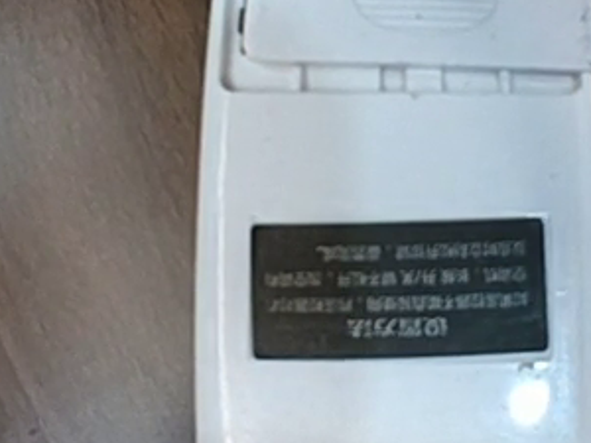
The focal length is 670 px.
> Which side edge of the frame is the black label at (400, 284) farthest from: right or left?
Left.
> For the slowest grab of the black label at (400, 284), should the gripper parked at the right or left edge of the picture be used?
Left.
